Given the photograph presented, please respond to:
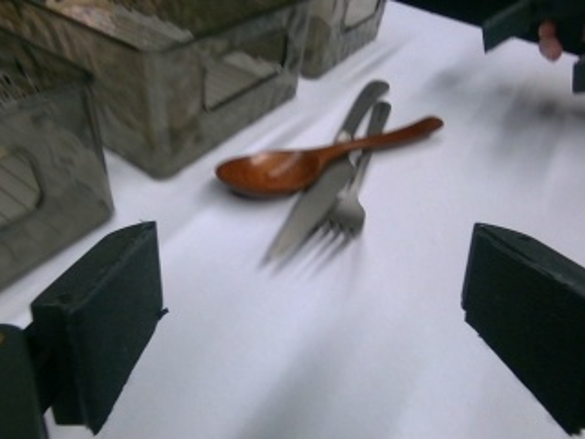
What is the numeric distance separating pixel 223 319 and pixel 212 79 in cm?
21.5

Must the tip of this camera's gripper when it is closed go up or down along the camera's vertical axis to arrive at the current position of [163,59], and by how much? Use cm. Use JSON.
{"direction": "up", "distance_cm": 8.3}

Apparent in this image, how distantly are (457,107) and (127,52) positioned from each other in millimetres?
281

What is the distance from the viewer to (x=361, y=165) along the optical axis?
0.27 metres

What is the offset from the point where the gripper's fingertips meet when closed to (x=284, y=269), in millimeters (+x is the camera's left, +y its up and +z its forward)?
(10, -18, 87)

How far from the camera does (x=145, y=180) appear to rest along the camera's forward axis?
0.757ft

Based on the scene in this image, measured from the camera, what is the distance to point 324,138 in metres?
0.29

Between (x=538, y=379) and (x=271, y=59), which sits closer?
(x=538, y=379)

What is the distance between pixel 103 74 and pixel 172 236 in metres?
0.09

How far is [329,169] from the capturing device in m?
0.25

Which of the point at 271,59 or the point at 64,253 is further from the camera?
the point at 271,59

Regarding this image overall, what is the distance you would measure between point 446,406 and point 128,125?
20.7 centimetres

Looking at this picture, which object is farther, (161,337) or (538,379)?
(161,337)

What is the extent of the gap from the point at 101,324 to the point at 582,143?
395mm

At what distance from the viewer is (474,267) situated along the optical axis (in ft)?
0.30

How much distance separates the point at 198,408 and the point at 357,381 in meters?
0.07

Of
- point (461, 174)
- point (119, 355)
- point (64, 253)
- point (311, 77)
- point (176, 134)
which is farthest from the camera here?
point (311, 77)

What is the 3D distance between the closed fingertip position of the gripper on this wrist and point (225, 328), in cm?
8.0

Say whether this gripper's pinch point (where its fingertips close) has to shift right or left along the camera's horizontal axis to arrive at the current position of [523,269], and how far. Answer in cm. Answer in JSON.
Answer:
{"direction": "right", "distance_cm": 3.9}

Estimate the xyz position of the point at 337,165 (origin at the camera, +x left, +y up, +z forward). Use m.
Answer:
(-0.028, 0.035, 0.257)

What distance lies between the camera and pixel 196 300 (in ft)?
0.59

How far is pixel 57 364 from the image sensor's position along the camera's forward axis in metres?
0.06

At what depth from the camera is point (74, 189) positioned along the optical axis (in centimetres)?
17.4

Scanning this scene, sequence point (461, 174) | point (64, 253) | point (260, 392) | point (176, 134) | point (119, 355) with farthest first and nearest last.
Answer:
point (461, 174) > point (176, 134) > point (64, 253) > point (260, 392) > point (119, 355)

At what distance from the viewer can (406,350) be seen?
0.18m

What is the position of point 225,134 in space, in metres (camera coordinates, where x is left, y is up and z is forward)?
(0.044, 0.056, 0.259)

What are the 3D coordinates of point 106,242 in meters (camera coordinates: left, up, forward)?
(0.040, -0.005, 0.084)
